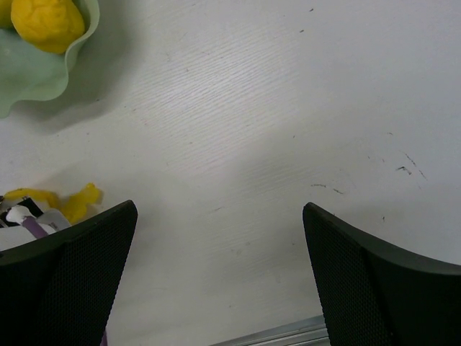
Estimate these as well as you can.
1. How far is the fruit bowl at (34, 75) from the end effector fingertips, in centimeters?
32 centimeters
